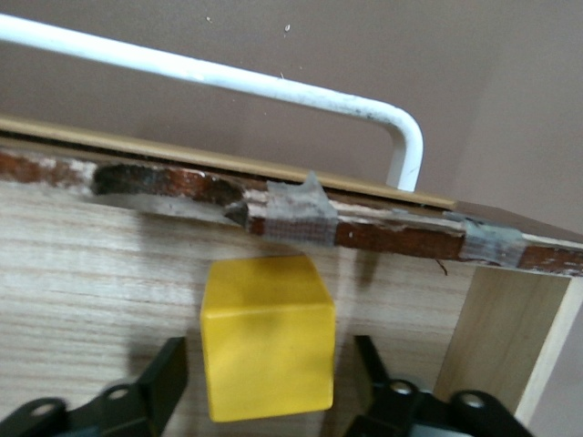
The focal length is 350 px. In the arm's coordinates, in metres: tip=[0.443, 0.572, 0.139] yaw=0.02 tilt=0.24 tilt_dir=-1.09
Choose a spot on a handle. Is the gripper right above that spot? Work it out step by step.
Handle: pixel (19, 31)
Going straight down, the gripper lands at: (270, 348)
Error right in the image ≈ -0.071 m
Error up in the image ≈ 0.129 m
Image right, in the arm's axes = (cos(yaw), sin(yaw)) = (cos(0.02), sin(0.02)) = (1.000, 0.020)
Image up, in the arm's axes = (-sin(yaw), cos(yaw)) = (-0.020, 1.000)
Move = error right × image right + error up × image up = -0.071 × (1.000, 0.020) + 0.129 × (-0.020, 1.000) = (-0.074, 0.128) m
New position = tip + move = (0.443, 0.572) + (-0.074, 0.128) = (0.369, 0.700) m
Length of the move = √((-0.074)² + 0.128²) = 0.148 m
Lined up (within 0.02 m)? 0.148 ≥ 0.02, so no
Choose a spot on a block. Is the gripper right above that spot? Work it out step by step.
Block: pixel (268, 313)
Going straight down, the gripper lands at: (270, 348)
Error right in the image ≈ -0.002 m
Error up in the image ≈ 0.040 m
Image right, in the arm's axes = (cos(yaw), sin(yaw)) = (cos(0.02), sin(0.02)) = (1.000, 0.020)
Image up, in the arm's axes = (-sin(yaw), cos(yaw)) = (-0.020, 1.000)
Move = error right × image right + error up × image up = -0.002 × (1.000, 0.020) + 0.040 × (-0.020, 1.000) = (-0.003, 0.040) m
New position = tip + move = (0.443, 0.572) + (-0.003, 0.040) = (0.440, 0.612) m
Length of the move = √((-0.003)² + 0.040²) = 0.040 m
Lined up (within 0.02 m)? 0.040 ≥ 0.02, so no
